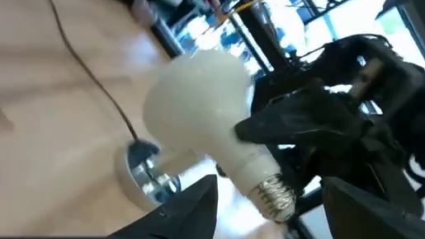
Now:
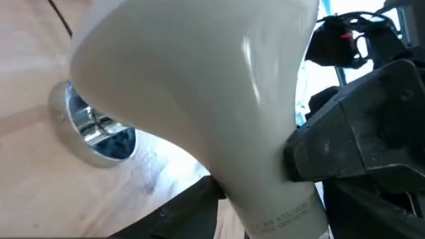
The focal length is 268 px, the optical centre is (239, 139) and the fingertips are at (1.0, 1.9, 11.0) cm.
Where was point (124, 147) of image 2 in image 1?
[174, 194]
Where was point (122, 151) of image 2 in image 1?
[173, 196]
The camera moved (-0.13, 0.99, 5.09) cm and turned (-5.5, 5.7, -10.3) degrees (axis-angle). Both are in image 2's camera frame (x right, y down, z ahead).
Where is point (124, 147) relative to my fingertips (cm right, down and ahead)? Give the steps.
Same point in image 1: (174, 194)
Lens distortion: small, but the shift is too small to rely on once the turn is undone
Estimated depth ≈ 29.2 cm
Right of the camera ≈ -12.7 cm
Down from the camera ≈ 0.9 cm
From the fingertips = (right, down, depth) − fingertips = (-12.7, 0.9, 29.2) − (1.0, 1.9, 11.0) = (-13.7, -1.0, 18.2) cm
Between the fingers? no
